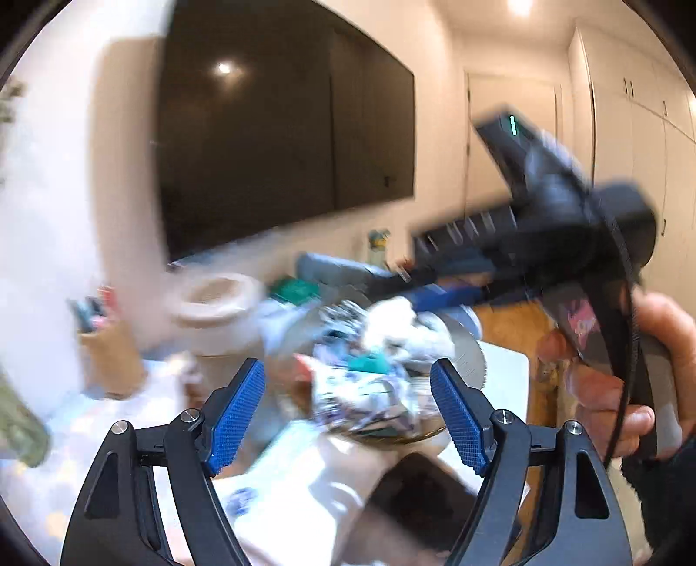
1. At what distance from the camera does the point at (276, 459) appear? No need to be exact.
Roughly 194mm
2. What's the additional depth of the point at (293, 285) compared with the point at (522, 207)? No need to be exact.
Roughly 523mm
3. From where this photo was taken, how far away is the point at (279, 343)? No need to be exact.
Roughly 337mm
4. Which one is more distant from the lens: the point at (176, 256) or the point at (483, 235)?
The point at (176, 256)
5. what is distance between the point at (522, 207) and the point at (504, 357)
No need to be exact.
Roughly 411mm
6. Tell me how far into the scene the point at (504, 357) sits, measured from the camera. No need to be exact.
Roughly 407mm
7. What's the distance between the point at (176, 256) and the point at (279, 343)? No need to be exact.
Roughly 195mm
